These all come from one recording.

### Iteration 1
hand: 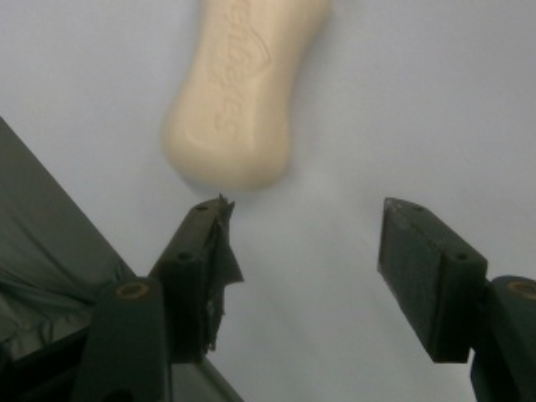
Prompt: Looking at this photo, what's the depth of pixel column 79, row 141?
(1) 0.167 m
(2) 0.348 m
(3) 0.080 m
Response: (1)


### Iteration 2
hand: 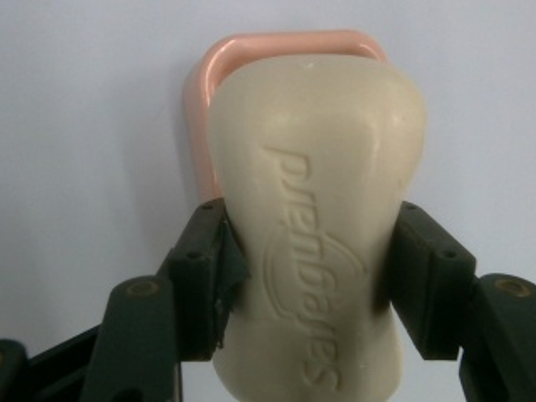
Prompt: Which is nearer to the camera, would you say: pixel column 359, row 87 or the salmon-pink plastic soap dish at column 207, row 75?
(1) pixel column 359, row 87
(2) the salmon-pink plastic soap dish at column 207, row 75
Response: (1)

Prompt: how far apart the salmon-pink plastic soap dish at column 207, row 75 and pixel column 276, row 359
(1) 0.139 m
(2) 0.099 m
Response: (2)


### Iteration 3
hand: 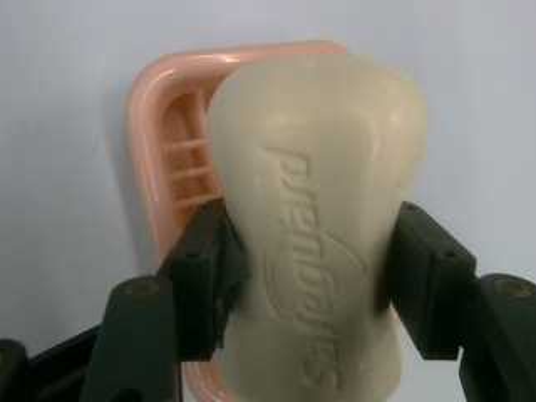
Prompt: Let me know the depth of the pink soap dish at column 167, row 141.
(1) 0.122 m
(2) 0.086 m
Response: (1)

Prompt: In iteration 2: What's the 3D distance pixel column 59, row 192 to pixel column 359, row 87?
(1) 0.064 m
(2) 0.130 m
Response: (2)

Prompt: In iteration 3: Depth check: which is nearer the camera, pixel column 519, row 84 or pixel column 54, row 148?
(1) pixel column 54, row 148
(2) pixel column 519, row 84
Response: (1)

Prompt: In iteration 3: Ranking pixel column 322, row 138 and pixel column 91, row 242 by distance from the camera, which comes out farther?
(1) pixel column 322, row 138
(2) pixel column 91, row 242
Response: (2)

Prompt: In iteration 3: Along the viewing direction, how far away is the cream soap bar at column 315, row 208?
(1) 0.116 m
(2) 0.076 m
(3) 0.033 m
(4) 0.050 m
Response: (2)

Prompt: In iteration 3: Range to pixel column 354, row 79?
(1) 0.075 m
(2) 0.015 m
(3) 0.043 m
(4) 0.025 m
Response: (1)

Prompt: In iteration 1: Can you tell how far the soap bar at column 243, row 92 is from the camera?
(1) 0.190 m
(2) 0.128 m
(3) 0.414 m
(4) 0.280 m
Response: (2)

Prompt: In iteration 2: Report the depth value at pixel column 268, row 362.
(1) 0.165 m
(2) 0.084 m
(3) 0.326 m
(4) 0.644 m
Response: (2)

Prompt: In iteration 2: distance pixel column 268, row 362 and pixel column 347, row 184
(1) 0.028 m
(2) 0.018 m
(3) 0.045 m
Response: (3)

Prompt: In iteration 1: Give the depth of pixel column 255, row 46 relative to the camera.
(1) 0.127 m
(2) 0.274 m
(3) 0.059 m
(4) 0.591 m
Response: (1)

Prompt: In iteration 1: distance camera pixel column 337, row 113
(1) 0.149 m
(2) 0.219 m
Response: (1)

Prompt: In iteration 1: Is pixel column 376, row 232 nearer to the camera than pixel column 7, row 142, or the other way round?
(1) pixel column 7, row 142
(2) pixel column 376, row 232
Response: (2)

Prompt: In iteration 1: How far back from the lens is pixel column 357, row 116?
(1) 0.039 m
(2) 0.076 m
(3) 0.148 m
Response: (3)

